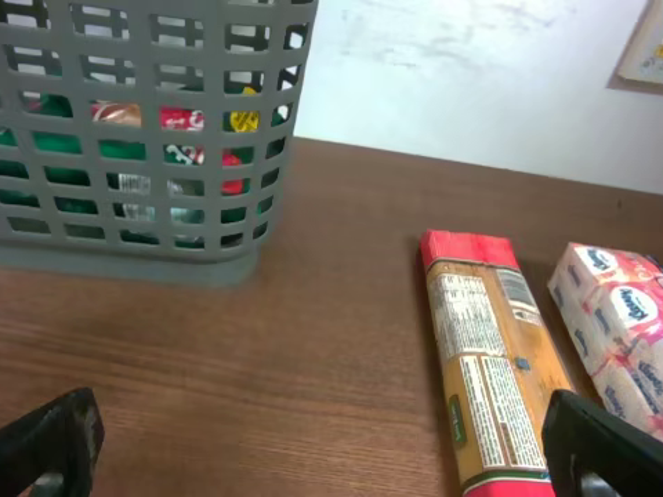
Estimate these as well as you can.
With 7 cm more along my pointing direction, would I still be short of the long orange pasta packet? Yes or no?
Yes.
Approach-axis distance from fingertips to the pink-and-white tissue pack, please. Measure in cm.
15.1 cm.
What side-to-side motion aligns the claw with the long orange pasta packet? Measure in cm.
10.2 cm to the right.
